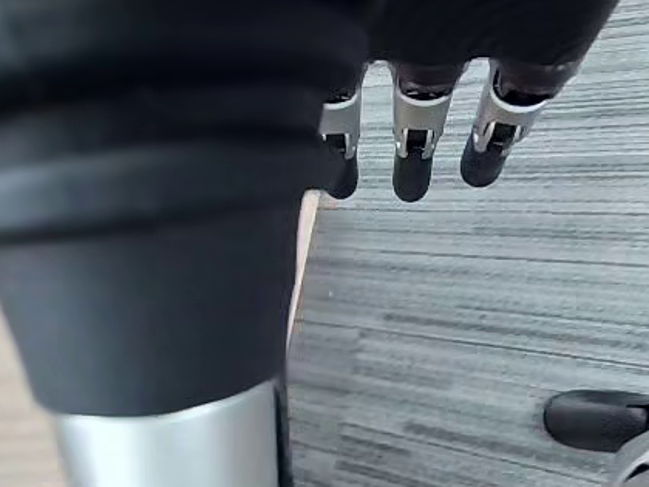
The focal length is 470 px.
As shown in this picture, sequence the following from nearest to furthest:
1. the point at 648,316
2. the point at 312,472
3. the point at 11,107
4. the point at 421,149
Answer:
1. the point at 11,107
2. the point at 421,149
3. the point at 648,316
4. the point at 312,472

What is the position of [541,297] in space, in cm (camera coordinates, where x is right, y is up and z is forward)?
(27.7, -6.9, 57.6)

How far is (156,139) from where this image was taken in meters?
0.050

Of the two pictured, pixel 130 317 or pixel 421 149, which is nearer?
pixel 130 317

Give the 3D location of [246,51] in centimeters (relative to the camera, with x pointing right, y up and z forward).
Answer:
(-0.8, 2.0, 5.3)

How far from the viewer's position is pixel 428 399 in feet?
1.956

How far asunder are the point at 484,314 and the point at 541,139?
25.2 centimetres

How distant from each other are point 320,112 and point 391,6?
0.019m

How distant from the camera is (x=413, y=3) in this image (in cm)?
7.1

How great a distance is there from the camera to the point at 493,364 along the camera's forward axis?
57.4cm

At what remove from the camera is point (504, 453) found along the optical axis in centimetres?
53.4

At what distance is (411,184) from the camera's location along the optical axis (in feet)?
0.726

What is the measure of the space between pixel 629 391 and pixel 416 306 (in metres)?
0.275

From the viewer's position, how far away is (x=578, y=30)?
0.085 metres

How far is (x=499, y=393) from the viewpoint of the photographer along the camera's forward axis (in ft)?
1.836

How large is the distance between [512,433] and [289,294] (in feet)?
1.874

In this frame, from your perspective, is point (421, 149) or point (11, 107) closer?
point (11, 107)

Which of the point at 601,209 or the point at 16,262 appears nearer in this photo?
the point at 16,262

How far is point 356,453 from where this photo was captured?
61.4cm

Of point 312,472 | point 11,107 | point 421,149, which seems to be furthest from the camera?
point 312,472

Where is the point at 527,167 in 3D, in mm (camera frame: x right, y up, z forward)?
(277, 102, 639)

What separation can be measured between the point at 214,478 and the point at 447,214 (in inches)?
25.38
